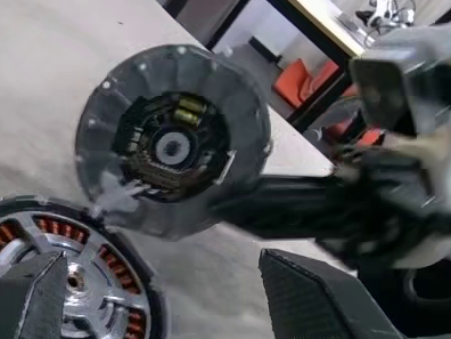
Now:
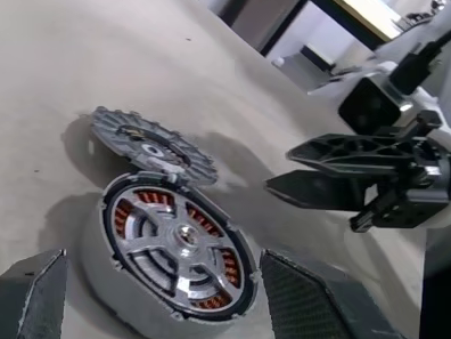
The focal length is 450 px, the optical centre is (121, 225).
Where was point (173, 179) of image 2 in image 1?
moved
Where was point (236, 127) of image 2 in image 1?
hidden
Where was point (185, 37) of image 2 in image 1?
[117, 20]
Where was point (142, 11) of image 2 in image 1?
out of view
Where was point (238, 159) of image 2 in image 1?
hidden
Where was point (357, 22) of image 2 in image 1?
[300, 15]
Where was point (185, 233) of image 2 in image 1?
moved
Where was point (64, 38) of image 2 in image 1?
out of view
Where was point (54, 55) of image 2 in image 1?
out of view
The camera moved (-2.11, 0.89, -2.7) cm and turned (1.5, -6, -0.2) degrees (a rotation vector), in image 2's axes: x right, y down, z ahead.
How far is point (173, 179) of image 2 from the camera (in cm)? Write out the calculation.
Match in image 1: it moved, so can't triangulate
Depth by eye ~ 20.6 cm
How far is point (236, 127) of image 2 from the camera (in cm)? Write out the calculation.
Match in image 1: hidden, so can't triangulate
Depth by eye ~ 32.7 cm
